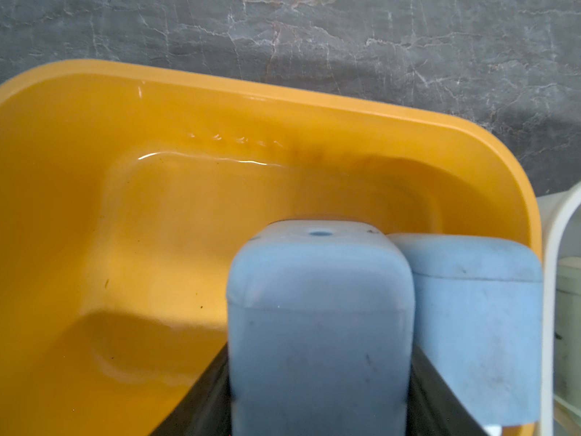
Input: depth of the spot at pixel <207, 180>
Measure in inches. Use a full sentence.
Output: From the lens, the spot at pixel <207, 180> is about 6.4 inches away.
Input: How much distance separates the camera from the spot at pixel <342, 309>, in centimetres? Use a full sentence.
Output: The spot at pixel <342, 309> lies at roughly 6.3 centimetres from the camera.
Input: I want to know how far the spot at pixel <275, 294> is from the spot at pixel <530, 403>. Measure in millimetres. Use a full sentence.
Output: The estimated distance from the spot at pixel <530, 403> to the spot at pixel <275, 294> is 107 millimetres.
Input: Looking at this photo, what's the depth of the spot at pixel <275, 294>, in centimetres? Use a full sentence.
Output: The distance between the lens and the spot at pixel <275, 294> is 6.4 centimetres.
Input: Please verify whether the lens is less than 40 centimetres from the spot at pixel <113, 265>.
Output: Yes
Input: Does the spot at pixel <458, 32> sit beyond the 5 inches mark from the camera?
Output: Yes
